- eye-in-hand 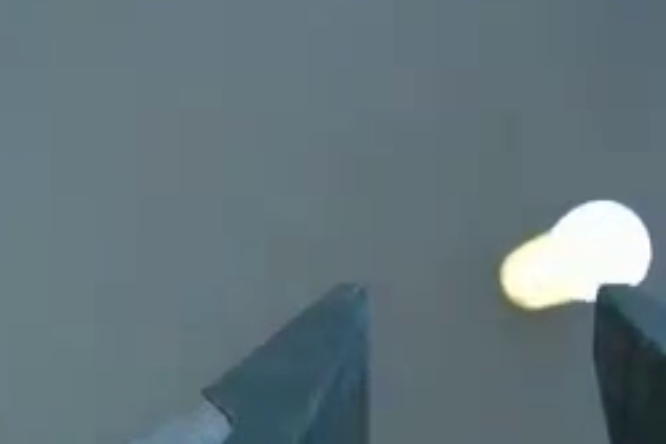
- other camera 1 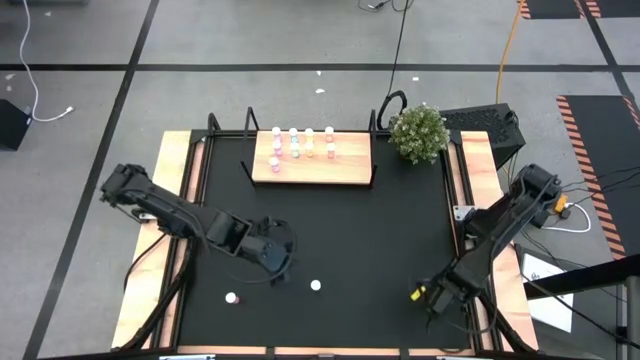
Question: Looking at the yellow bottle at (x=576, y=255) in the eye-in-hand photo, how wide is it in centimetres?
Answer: roughly 2.6 centimeters

